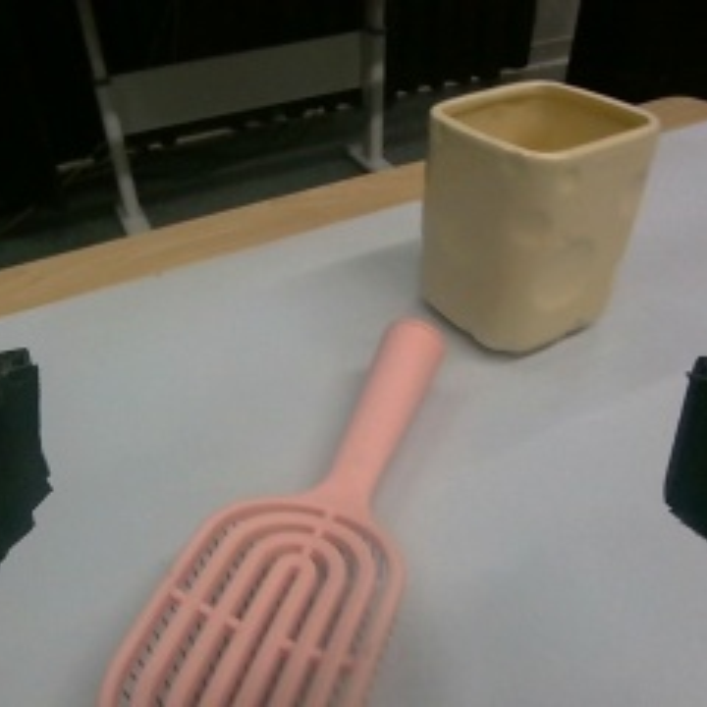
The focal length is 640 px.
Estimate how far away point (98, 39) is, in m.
1.458
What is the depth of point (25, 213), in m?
1.861
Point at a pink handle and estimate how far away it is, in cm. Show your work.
Location: (405, 360)
Endpoints: (361, 403), (406, 425)
Size in the image = √((406 − 361)² + (425 − 403)²) = 50 px
Actual size ≈ 2.1 cm
Distance = focal length × actual size ÷ size in the image = 640 × 2.1 ÷ 50 = 26.9 cm
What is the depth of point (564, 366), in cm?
32.3
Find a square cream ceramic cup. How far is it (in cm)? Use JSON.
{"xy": [514, 263], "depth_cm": 29.0}
